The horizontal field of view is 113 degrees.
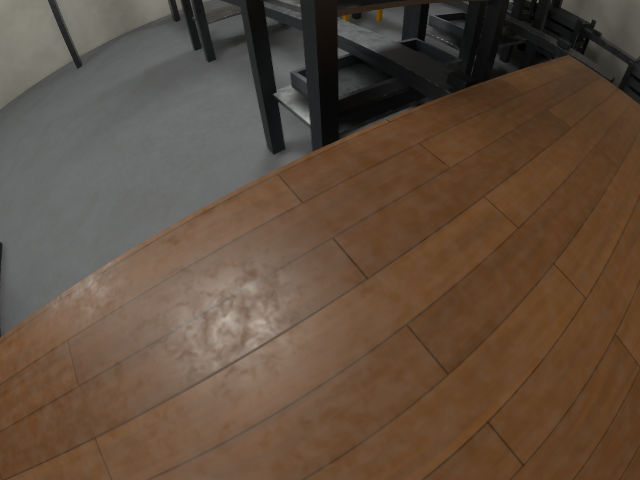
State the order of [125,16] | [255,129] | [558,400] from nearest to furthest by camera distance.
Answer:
[558,400], [255,129], [125,16]

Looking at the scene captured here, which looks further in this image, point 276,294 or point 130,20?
point 130,20

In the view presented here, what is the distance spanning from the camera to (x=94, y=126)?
2772mm

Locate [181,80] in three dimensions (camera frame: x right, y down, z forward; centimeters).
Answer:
(-153.5, -176.8, 309.1)

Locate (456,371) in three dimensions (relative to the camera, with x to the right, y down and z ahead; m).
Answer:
(0.286, 0.275, 0.603)

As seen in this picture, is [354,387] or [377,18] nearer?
[354,387]

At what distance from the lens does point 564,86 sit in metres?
1.294

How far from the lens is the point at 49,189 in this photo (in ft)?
7.467

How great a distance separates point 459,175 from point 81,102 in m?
4.510

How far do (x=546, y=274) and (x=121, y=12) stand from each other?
7449mm

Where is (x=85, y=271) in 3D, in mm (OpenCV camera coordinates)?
(-1557, 209, 1770)

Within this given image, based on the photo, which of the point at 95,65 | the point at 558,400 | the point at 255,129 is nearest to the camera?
the point at 558,400

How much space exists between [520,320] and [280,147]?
1.944 meters

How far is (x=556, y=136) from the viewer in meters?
1.032

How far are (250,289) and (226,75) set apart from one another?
10.058 ft

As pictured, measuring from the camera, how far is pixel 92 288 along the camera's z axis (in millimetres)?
747

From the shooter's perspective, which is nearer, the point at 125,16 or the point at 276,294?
the point at 276,294

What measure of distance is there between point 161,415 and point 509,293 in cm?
84.4

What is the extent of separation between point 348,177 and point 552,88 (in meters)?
1.330

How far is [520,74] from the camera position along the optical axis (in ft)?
4.346

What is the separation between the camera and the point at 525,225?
79.9 cm

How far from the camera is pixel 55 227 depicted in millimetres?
2007

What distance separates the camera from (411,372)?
24.07 inches
